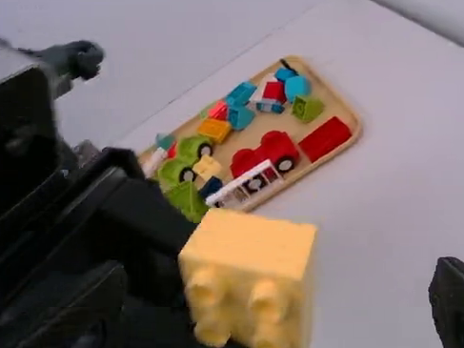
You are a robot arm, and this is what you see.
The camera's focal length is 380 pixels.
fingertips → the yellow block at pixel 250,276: 0.8 cm
